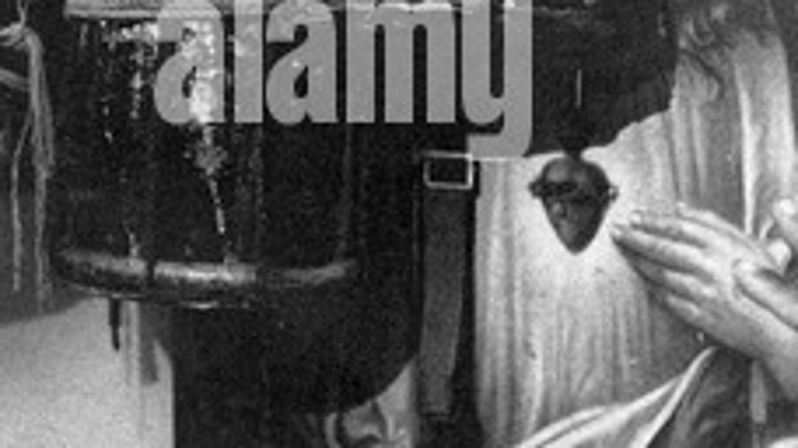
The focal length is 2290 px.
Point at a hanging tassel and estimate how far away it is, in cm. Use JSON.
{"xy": [26, 148], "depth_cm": 168.1}
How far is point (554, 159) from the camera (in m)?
1.638
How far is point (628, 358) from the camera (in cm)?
161.6
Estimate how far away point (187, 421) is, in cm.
183.6
